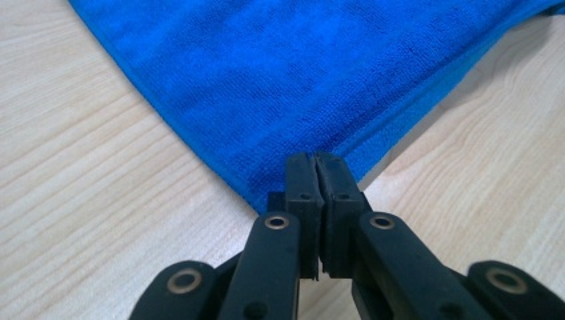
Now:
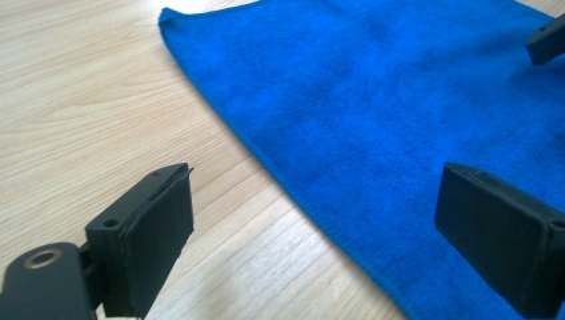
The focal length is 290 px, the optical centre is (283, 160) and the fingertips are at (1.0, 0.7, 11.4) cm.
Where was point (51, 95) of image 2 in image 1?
out of view
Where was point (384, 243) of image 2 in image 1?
[244, 153]
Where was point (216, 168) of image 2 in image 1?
[100, 101]
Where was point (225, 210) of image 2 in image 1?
[105, 137]
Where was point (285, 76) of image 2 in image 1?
[180, 10]
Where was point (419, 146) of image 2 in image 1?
[302, 67]
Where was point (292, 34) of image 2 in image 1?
out of view
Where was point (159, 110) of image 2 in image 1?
[51, 48]
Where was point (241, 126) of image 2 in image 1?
[126, 60]
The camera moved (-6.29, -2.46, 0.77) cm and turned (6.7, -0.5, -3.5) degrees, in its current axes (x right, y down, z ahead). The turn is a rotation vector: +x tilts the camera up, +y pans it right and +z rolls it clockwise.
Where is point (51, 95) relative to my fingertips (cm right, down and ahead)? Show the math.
In image 1: out of view, so can't triangulate
Depth by eye ≈ 18.4 cm
Right of the camera ≈ -14.9 cm
Down from the camera ≈ -4.2 cm
From the fingertips = (right, down, depth) - fingertips = (-14.9, -4.2, 18.4) - (1.0, 0.7, 11.4) = (-15.9, -4.9, 7.0) cm
Between the fingers? no
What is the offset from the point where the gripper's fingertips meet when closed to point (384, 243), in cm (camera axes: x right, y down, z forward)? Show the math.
In image 1: (244, 153)
Lens distortion: small
Corrected for the turn = (244, 153) rotated by (-6.7, 0.5, 3.5) degrees = (246, 185)
Parallax in x = 246 - 384 = -138 px
Pixels from centre = 246 - 283 = -37 px
Depth = (focal length * move right - pixels from centre * move ahead) / parallax = (290 * (-6.29) - (-37) * 0.77) / (-138) = (-1824.1 - (-28.49)) / (-138) = -1795.61 / (-138) = 13.0 cm
Right of the camera = (x - centre x) * depth / focal length = (384 - 283) * 13.0 / 290 = 4.5 cm
Down from the camera = (y - centre y) * depth / focal length = (243 - 160) * 13.0 / 290 = 3.7 cm
From the fingertips = (right, down, depth) - fingertips = (4.5, 3.7, 13.0) - (1.0, 0.7, 11.4) = (3.5, 3.0, 1.6) cm
Between the fingers? no
